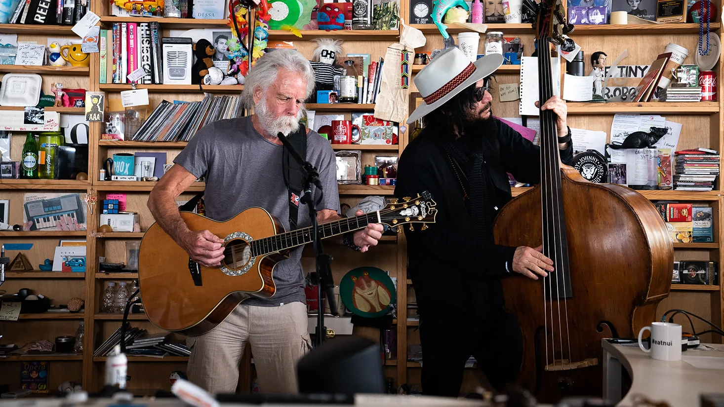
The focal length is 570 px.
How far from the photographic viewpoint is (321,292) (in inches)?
70.2

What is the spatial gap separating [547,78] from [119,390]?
173cm

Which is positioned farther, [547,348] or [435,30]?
[435,30]

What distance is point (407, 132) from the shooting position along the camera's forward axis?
10.9ft

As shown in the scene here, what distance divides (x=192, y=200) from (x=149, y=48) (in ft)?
3.84

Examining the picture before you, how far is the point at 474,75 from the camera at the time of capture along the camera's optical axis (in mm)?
2309

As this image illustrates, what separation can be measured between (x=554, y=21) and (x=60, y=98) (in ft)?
9.57

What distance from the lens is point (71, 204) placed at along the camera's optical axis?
3.55 metres

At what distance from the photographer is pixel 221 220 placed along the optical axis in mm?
2379

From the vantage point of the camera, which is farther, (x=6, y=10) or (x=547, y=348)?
(x=6, y=10)

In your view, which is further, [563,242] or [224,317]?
[224,317]

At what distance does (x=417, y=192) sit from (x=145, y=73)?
2.03m

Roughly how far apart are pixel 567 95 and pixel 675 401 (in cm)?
237

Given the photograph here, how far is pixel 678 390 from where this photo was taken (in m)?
1.23

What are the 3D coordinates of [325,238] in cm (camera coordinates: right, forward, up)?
(-14, 218, -13)

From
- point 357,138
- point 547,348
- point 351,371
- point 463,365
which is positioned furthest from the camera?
point 357,138

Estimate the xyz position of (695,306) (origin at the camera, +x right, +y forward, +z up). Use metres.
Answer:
(1.94, 3.34, -0.60)

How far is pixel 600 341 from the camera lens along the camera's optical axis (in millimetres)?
1789

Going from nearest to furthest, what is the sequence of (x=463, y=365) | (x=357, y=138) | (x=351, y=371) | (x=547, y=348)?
1. (x=351, y=371)
2. (x=547, y=348)
3. (x=463, y=365)
4. (x=357, y=138)

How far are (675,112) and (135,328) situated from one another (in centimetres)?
342

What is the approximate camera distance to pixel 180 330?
2.30 m

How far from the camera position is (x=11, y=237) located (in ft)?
11.7

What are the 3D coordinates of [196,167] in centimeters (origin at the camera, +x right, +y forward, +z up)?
(-70, 240, 15)
